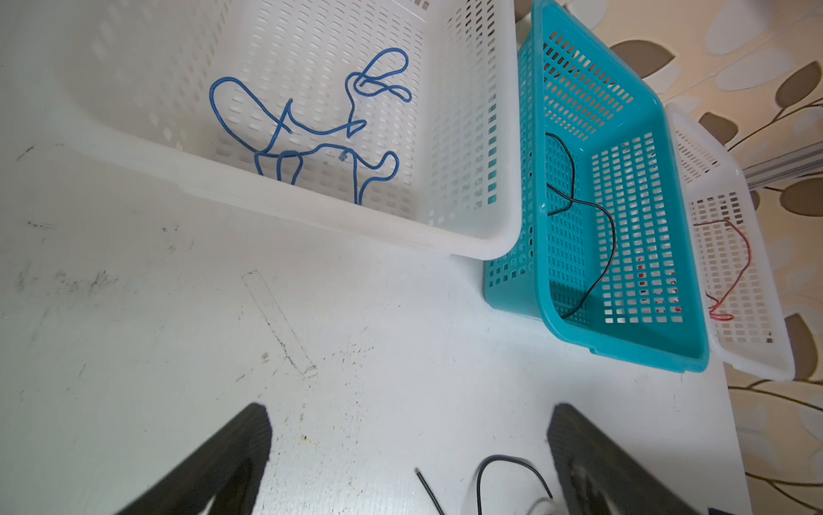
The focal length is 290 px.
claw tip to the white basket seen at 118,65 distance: 0.207 m
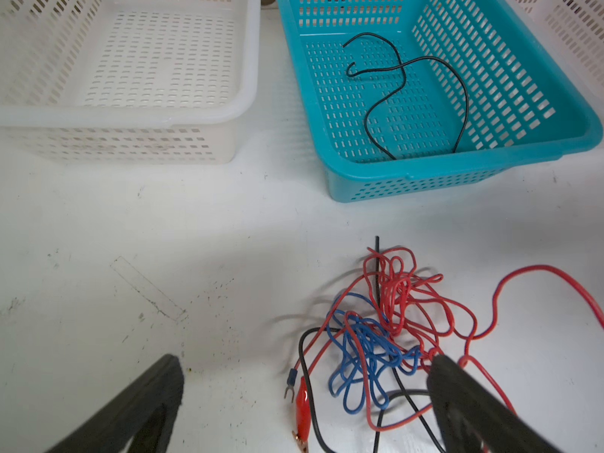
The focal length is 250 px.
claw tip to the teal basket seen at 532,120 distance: 0.327 m
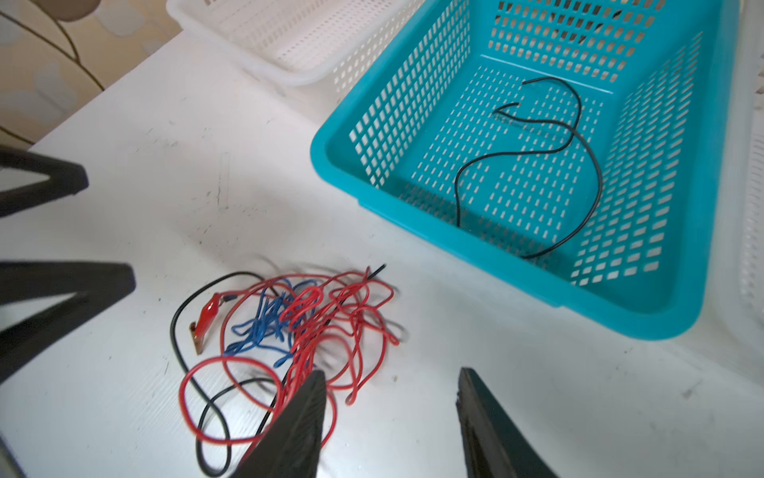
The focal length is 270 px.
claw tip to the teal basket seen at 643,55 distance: 0.425 m
